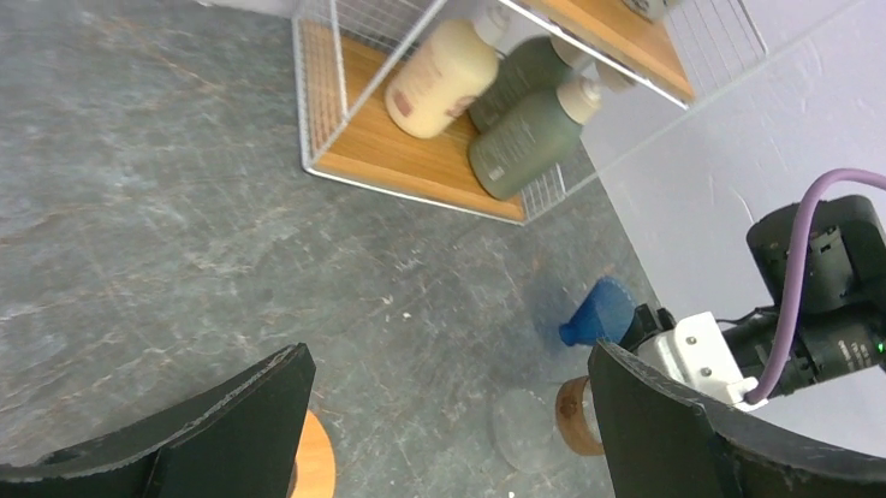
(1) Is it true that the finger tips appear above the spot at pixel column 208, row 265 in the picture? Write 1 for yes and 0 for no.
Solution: 0
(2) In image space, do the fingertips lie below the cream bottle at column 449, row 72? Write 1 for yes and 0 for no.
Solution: 1
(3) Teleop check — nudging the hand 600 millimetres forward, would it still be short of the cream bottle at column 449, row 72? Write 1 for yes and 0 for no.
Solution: 0
